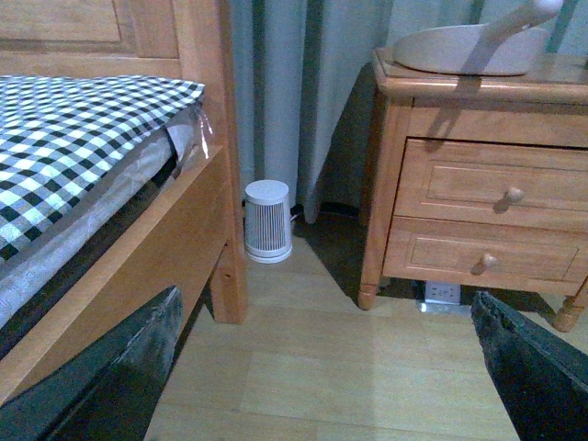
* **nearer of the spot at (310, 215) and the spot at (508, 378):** spot at (508, 378)
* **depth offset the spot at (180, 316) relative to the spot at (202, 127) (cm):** -41.7
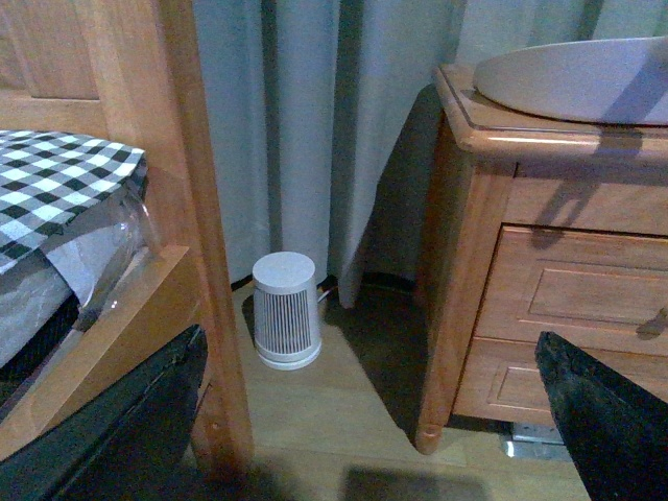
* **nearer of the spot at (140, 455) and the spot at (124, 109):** spot at (140, 455)
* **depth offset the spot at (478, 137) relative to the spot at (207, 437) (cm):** -18.0
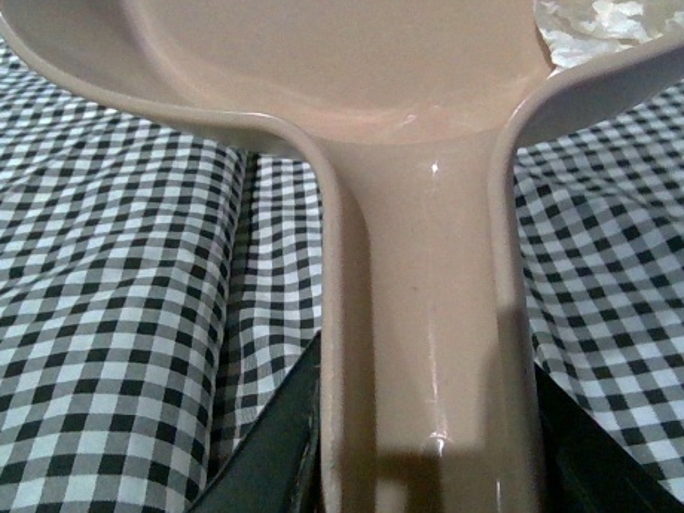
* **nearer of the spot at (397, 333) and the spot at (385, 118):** spot at (397, 333)
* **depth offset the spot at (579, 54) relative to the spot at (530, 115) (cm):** 4.9
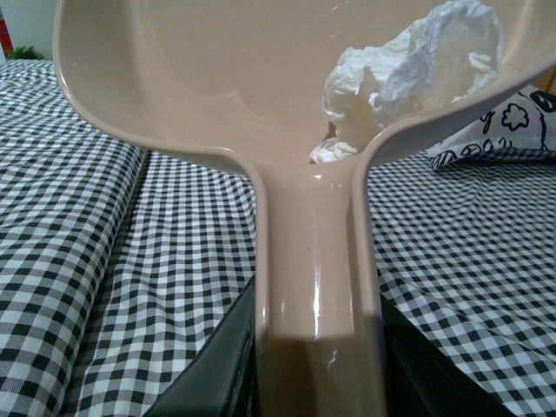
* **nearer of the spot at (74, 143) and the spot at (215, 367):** spot at (215, 367)
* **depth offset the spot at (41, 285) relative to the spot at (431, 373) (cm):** 24.0
